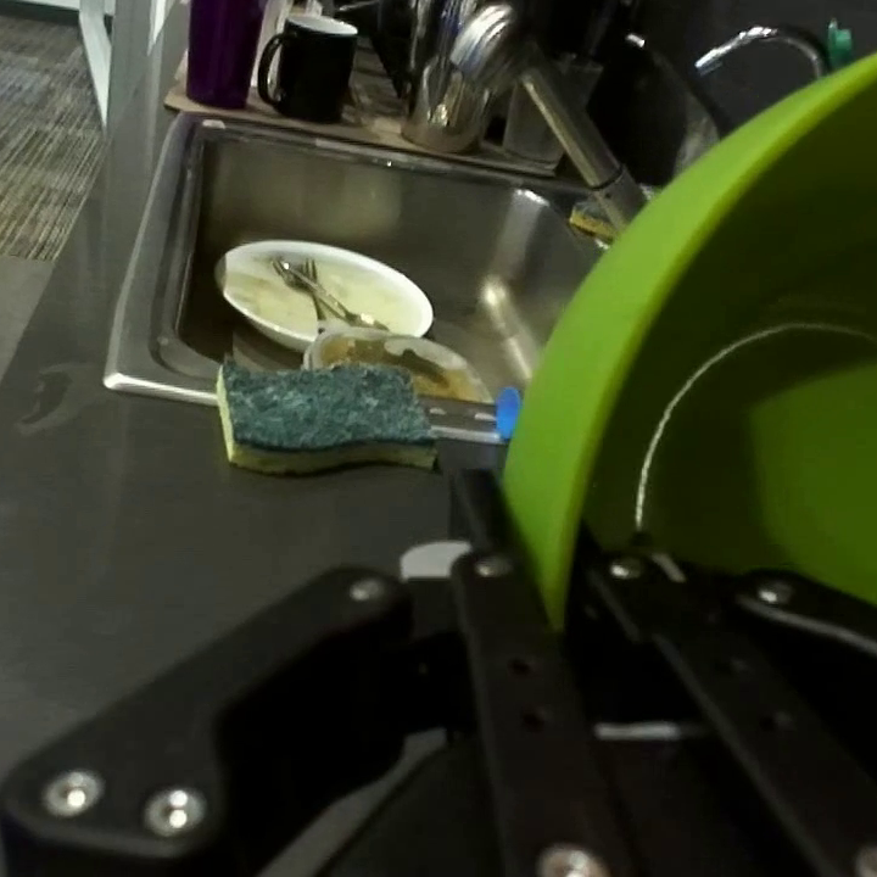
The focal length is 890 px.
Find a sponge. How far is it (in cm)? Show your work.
Location: (325, 418)
Edges: (221, 416), (428, 420)
Size in the image = √((428 - 221)² + (420 - 416)²) = 207 px
Actual size ≈ 10.9 cm
Depth = focal length · actual size / size in the image = 890 · 10.9 / 207 = 46.9 cm
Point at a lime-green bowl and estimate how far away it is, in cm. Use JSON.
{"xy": [828, 400], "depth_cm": 20.7}
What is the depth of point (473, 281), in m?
1.016
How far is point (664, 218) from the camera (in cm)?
13.7
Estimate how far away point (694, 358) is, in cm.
19.7
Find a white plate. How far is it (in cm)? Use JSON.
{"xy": [374, 290], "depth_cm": 91.6}
